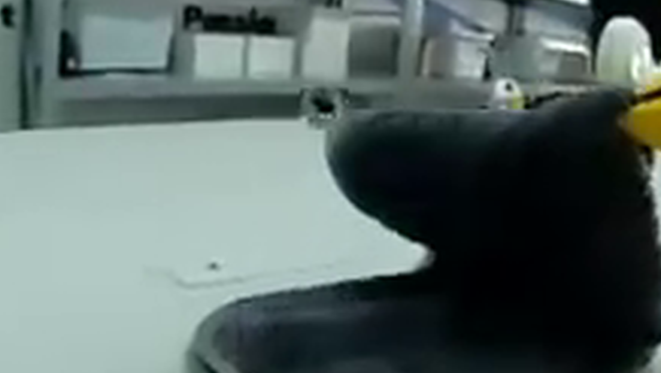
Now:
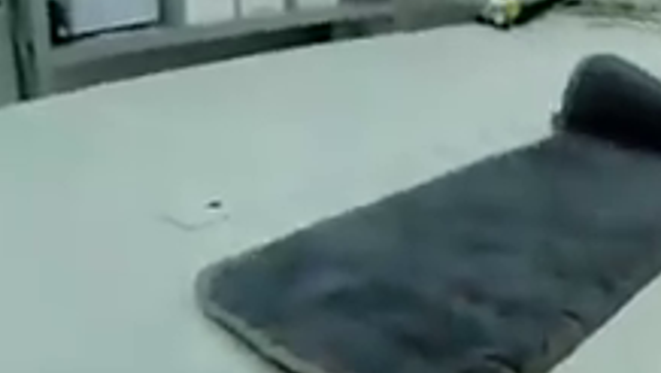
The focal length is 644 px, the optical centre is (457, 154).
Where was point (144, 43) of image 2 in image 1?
[149, 89]
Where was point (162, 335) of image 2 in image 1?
out of view
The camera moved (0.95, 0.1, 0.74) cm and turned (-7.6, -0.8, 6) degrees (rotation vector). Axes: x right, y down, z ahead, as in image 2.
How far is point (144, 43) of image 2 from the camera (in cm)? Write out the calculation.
In image 1: (149, 89)
Lens distortion: too large to triangulate
Estimated depth ≈ 196.9 cm
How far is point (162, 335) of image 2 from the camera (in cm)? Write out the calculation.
In image 1: out of view, so can't triangulate
Estimated depth ≈ 26.7 cm
